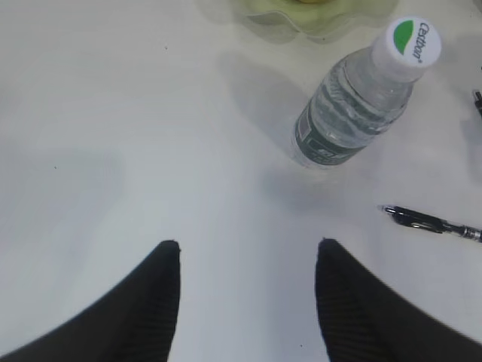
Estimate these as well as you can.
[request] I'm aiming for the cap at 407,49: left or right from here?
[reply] right
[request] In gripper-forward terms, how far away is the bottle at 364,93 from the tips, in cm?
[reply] roughly 12.9 cm
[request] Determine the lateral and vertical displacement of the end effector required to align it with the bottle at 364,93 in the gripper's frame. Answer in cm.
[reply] 7.2 cm right, 3.4 cm up
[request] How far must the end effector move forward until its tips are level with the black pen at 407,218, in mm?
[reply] roughly 208 mm
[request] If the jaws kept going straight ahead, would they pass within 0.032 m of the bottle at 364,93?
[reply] no
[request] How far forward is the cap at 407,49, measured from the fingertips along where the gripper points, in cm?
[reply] roughly 10.1 cm
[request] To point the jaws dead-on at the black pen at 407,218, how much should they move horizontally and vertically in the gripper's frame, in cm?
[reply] 15.1 cm right, 9.5 cm down
